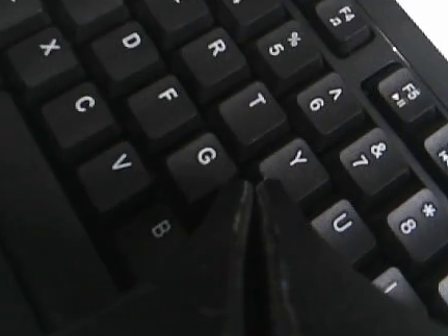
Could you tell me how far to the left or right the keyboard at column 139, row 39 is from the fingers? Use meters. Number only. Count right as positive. -0.030
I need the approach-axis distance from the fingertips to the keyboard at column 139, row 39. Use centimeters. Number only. 3.6
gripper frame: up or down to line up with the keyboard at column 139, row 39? up
